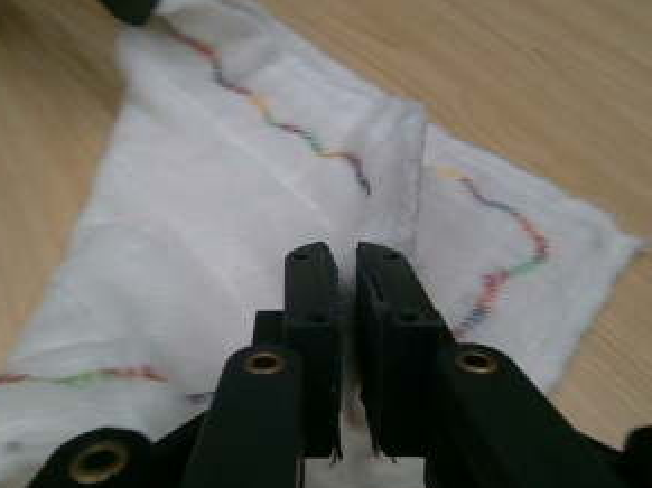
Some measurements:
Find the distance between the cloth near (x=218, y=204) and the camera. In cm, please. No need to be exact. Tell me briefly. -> Roughly 18 cm.
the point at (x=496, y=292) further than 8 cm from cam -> yes
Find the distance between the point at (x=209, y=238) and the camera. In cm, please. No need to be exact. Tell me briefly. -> Looks like 17 cm.
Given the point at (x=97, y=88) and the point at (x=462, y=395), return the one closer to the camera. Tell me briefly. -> The point at (x=462, y=395) is nearer the lens.
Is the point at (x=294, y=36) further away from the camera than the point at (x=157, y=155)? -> yes
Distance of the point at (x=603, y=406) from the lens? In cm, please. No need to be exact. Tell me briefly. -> 16 cm.
